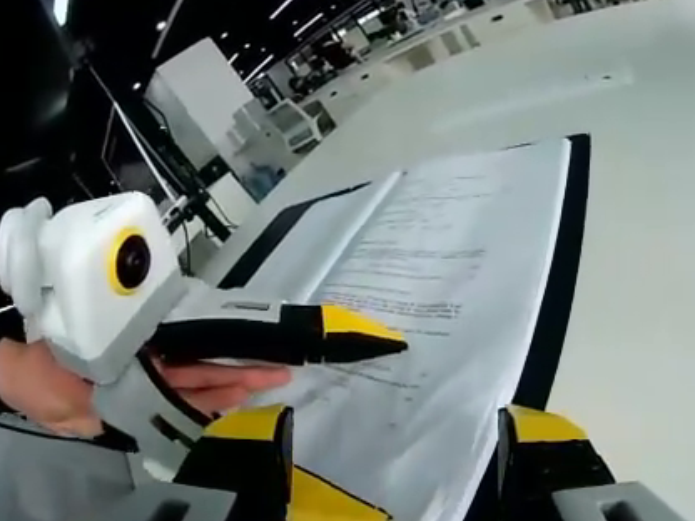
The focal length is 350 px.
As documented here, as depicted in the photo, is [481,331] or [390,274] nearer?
[481,331]

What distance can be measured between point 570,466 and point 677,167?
215mm

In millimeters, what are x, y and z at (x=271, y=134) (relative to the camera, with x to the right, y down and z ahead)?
(-839, -1343, 3567)

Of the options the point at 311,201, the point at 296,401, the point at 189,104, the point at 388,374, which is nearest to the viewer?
the point at 388,374

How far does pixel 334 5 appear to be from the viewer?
4557 millimetres

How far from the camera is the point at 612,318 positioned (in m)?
0.128

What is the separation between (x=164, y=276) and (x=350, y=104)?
2.935 m

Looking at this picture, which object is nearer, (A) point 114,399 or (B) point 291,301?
(A) point 114,399

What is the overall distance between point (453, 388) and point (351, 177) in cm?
40.2

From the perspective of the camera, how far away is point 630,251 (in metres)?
0.143

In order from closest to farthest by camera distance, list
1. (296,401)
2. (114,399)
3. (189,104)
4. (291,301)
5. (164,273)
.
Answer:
(114,399) → (164,273) → (296,401) → (291,301) → (189,104)

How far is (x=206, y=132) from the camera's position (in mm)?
4020

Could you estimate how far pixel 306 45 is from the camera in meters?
4.716

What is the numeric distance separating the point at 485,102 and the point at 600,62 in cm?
18.2

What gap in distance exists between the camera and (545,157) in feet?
0.800

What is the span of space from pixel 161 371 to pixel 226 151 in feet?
14.746

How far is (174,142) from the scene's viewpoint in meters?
4.437

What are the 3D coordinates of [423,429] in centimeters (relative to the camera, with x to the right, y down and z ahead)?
(3.2, 7.5, 14.0)

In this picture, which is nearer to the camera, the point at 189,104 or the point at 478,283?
the point at 478,283

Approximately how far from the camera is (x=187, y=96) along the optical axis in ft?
12.776

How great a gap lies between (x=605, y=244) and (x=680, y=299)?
0.059 meters

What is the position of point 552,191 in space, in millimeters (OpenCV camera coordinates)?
(140, -49, 211)

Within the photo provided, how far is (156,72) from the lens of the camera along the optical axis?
12.061 ft
